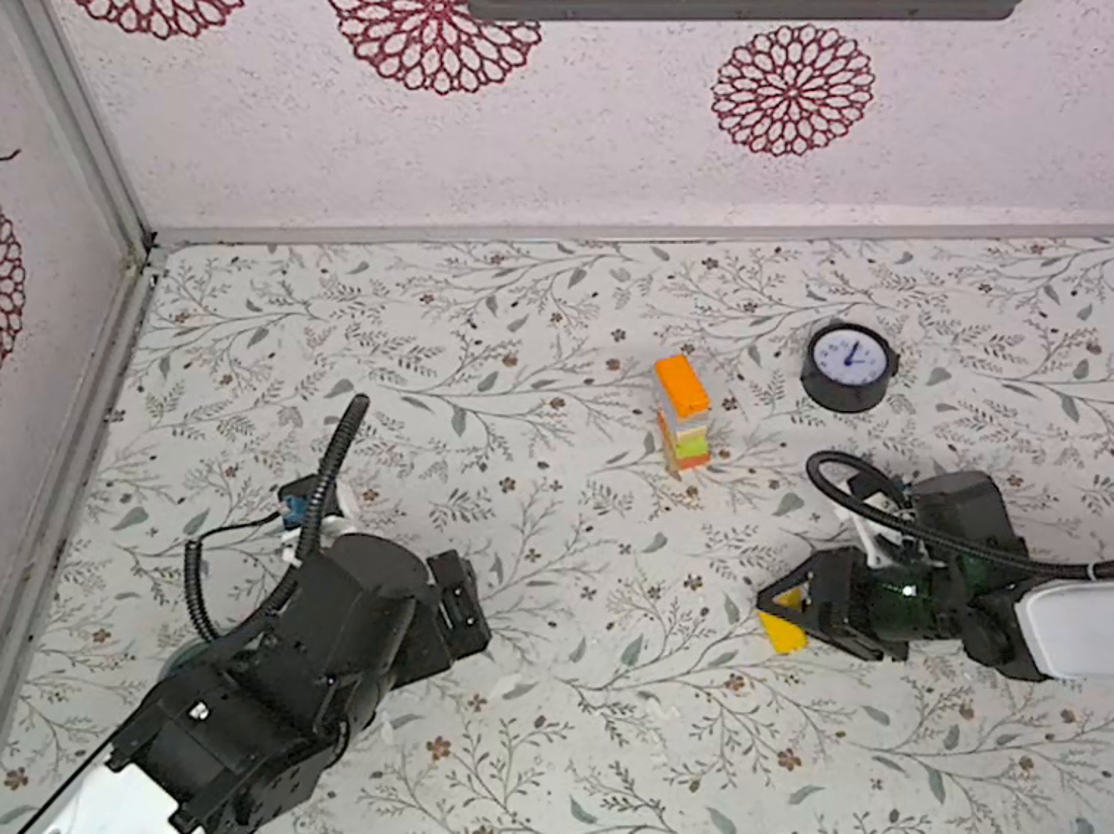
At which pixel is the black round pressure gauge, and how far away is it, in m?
(850, 366), 1.093 m
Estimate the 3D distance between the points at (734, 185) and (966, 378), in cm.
33.6
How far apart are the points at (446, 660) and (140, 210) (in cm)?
78.2
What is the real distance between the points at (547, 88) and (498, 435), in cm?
36.8
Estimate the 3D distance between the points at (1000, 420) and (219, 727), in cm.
80.3
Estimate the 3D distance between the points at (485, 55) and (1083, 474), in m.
0.718
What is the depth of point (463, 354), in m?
1.133
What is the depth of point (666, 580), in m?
0.969
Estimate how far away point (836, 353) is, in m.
1.100
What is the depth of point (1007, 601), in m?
0.709
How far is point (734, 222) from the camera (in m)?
1.284
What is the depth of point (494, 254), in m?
1.225
